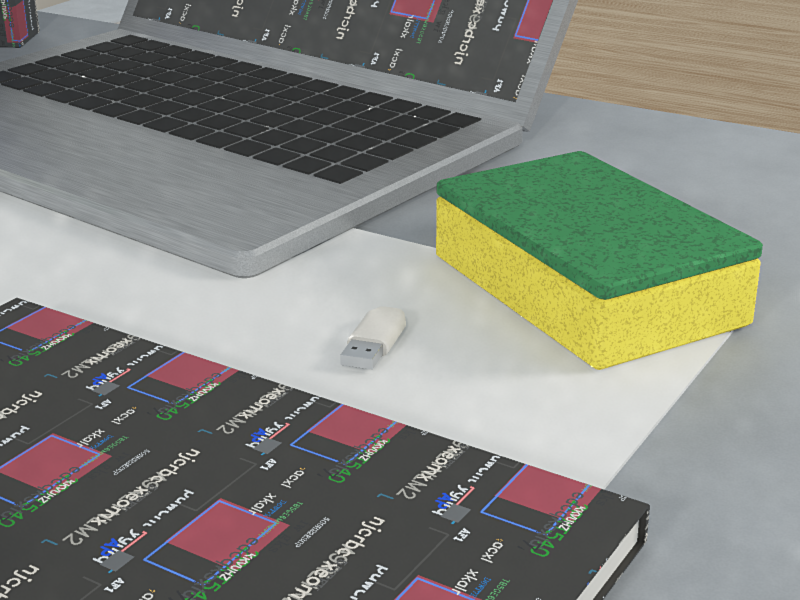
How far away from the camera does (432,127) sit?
662 mm

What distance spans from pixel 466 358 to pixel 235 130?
235mm

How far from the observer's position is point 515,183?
0.536 m

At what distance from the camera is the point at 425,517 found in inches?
14.47

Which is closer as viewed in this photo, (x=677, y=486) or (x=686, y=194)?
(x=677, y=486)

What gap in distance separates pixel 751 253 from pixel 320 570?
0.713 ft

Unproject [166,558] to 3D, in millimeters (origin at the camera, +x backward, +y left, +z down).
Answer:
(-352, 62, 68)

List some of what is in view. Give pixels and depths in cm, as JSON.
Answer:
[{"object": "sponge", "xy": [597, 256], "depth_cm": 47.3}]

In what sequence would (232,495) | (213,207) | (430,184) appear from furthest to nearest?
(430,184)
(213,207)
(232,495)

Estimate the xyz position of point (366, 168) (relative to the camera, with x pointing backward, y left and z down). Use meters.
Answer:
(-0.611, 0.015, -0.060)

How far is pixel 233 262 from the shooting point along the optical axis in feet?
1.748

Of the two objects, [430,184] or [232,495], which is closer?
[232,495]

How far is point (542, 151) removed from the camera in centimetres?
67.2

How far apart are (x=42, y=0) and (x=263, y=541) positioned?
3.584 m

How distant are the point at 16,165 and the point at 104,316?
14.7cm

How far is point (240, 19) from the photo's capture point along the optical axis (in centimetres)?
78.4

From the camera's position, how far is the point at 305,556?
35.2cm

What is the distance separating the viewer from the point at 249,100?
0.702m
